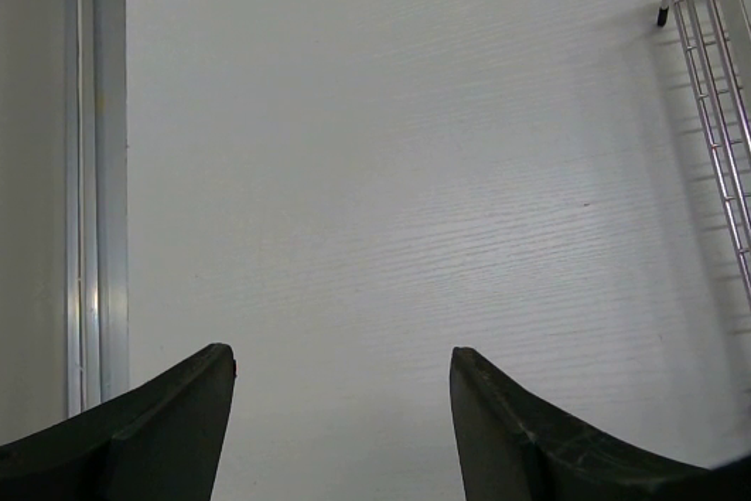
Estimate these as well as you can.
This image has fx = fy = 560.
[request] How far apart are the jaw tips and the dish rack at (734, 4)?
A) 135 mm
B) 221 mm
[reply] B)
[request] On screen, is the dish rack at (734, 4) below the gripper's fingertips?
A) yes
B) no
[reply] B)
